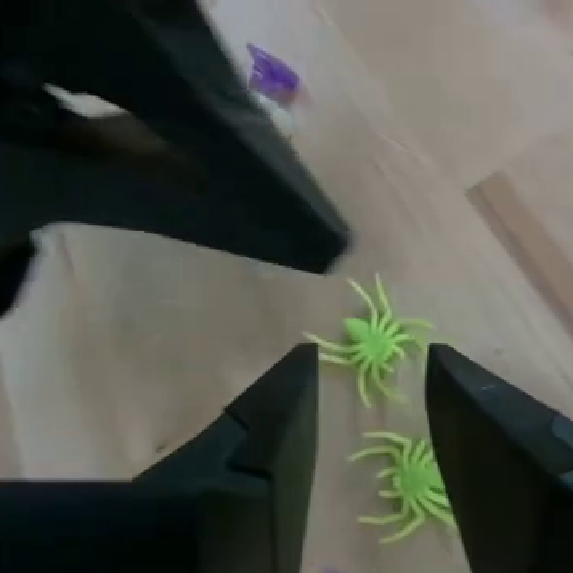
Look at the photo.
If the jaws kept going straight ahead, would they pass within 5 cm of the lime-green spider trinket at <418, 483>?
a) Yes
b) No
a
